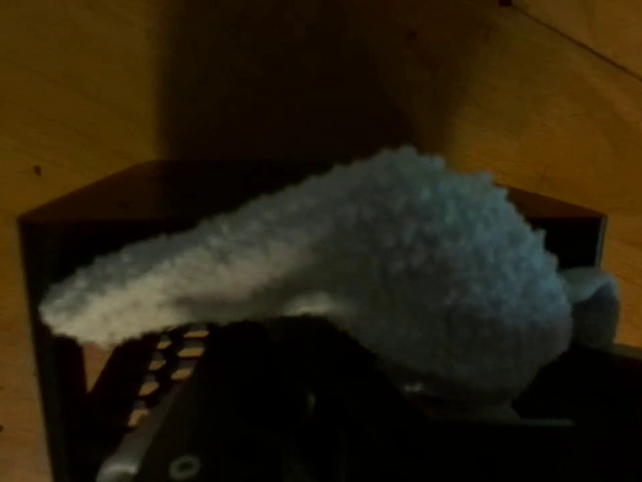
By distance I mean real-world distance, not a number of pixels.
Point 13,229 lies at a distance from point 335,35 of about 18 cm.
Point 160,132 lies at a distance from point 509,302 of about 19 cm.
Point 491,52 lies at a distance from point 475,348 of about 18 cm.
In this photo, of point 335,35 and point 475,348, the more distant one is point 335,35.
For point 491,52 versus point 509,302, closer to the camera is point 509,302.
